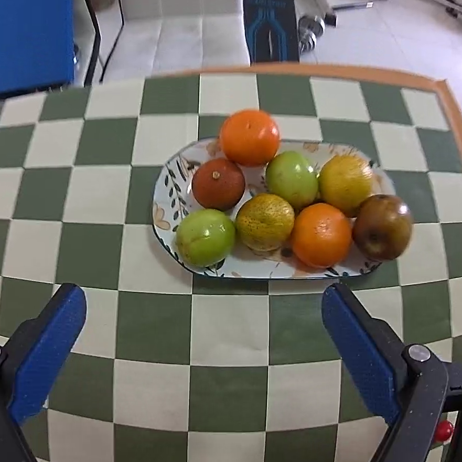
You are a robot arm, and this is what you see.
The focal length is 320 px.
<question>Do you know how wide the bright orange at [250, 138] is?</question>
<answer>6.2 centimeters</answer>
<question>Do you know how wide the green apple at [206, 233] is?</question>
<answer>5.9 centimeters</answer>
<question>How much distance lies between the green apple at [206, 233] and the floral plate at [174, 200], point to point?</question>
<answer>7.6 centimeters</answer>
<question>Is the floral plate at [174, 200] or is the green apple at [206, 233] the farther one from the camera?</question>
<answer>The floral plate</answer>
